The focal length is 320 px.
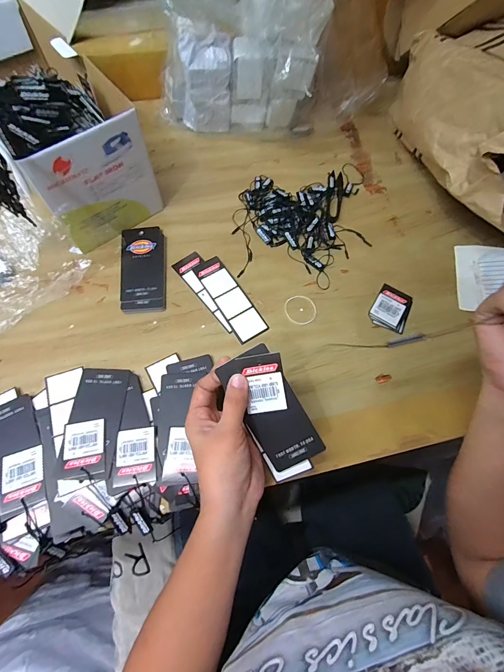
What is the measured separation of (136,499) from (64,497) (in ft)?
0.204

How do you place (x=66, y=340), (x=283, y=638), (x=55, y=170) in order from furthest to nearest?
(x=66, y=340) → (x=55, y=170) → (x=283, y=638)

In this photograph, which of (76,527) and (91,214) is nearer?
(76,527)

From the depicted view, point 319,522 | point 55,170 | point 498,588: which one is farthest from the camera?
point 319,522

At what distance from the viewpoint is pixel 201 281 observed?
39.5cm

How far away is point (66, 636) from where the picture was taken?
25.26 inches

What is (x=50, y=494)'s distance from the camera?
284mm

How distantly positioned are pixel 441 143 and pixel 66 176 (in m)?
0.428

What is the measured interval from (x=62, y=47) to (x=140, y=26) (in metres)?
0.220

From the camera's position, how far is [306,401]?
346 mm

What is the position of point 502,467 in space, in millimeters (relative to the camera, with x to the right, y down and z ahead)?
(197, 104, 251)

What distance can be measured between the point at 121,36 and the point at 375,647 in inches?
30.78

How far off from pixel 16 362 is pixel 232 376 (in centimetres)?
25.5

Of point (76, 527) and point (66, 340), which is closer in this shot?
point (76, 527)

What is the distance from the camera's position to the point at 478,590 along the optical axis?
0.279 meters

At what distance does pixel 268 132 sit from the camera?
1.655 ft

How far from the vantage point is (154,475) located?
11.68 inches

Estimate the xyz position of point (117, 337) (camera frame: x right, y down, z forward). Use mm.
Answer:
(-153, 2, 365)

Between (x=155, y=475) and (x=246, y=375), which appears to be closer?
(x=246, y=375)

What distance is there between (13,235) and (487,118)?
549 mm

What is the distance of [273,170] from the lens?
1.559 ft

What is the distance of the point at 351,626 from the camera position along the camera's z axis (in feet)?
0.752

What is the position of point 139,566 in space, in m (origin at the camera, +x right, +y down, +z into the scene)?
(-0.159, 0.325, 0.450)
